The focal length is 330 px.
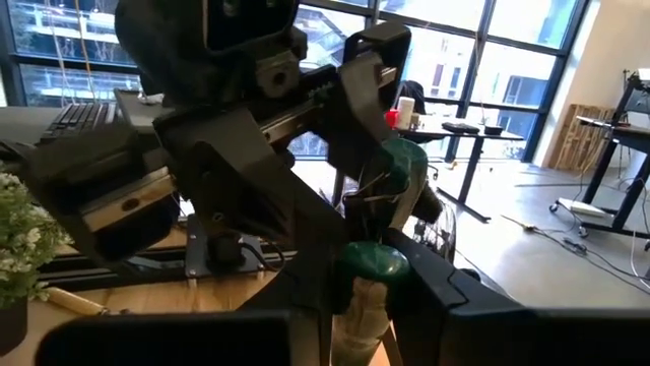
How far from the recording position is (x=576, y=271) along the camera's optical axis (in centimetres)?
246.8

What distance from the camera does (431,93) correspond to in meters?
4.21

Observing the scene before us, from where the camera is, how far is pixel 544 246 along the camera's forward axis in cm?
278.4

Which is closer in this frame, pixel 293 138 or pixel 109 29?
pixel 293 138

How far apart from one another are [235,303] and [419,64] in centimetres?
408.0

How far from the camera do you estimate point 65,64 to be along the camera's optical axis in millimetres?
2880

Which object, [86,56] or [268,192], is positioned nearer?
[268,192]

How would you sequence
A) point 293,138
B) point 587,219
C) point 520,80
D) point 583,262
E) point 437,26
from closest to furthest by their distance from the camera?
1. point 293,138
2. point 583,262
3. point 587,219
4. point 437,26
5. point 520,80

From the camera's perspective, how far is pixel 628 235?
3040 millimetres

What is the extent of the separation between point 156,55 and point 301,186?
10.2 centimetres

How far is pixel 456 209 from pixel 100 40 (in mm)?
3696

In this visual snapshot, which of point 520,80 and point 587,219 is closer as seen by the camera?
point 587,219

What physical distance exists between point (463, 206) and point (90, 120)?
321.0cm

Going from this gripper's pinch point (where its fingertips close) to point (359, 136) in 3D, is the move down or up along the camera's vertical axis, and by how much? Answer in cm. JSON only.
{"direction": "up", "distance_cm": 4.0}

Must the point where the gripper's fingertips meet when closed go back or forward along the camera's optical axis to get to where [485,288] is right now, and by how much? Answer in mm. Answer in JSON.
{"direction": "back", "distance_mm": 43}

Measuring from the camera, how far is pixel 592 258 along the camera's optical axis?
105.79 inches

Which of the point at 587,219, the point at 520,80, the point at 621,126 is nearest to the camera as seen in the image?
the point at 621,126

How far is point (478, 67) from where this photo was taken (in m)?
4.32

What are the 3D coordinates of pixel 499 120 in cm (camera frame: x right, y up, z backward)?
(243.2, 90.5, -476.4)

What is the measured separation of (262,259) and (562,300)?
7.667ft

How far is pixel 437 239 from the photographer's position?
1869 millimetres

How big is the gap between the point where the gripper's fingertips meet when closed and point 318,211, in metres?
0.02

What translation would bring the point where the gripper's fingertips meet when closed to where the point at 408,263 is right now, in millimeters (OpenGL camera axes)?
(8, -1, 31)

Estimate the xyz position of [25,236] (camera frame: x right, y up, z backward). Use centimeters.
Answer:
(-30.7, -5.4, -32.6)

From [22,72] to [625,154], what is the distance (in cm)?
574.6

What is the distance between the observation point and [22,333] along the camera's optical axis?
1.283ft

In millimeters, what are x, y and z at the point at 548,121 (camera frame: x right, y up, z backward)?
(3262, 920, -4904)
